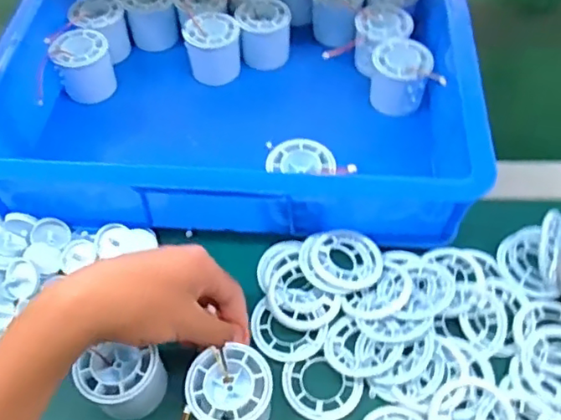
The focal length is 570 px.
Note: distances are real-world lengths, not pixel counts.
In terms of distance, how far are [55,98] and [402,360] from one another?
1.348ft

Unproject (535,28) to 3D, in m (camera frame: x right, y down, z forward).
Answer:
(0.655, -0.466, 1.466)

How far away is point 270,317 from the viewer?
44.4 centimetres

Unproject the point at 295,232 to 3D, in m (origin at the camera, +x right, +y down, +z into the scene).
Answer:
(0.012, 0.019, 0.477)

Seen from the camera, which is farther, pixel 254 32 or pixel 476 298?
pixel 254 32

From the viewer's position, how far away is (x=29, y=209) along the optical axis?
494 millimetres

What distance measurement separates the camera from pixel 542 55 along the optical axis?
146.5 centimetres

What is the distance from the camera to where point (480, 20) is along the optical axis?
1.518 metres

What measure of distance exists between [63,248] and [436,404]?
31.6 cm

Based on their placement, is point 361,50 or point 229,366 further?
point 361,50

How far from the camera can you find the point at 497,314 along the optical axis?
42.7 centimetres

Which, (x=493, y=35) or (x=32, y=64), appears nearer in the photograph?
(x=32, y=64)

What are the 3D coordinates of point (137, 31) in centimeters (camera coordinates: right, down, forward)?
(-15.1, -19.0, 60.5)

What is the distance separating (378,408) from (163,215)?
9.57 inches

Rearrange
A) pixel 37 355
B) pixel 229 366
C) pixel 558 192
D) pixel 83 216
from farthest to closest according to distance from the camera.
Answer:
pixel 558 192 > pixel 83 216 > pixel 229 366 > pixel 37 355

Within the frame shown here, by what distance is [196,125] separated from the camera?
2.017ft

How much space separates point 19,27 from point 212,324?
334 millimetres

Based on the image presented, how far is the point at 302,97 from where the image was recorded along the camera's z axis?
0.623 m

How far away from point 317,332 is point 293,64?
1.032 ft

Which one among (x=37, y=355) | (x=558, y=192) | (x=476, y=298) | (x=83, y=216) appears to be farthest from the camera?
(x=558, y=192)

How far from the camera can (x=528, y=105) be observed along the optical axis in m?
1.522

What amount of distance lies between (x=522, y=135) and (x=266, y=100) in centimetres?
115.6

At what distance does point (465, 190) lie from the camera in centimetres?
41.7
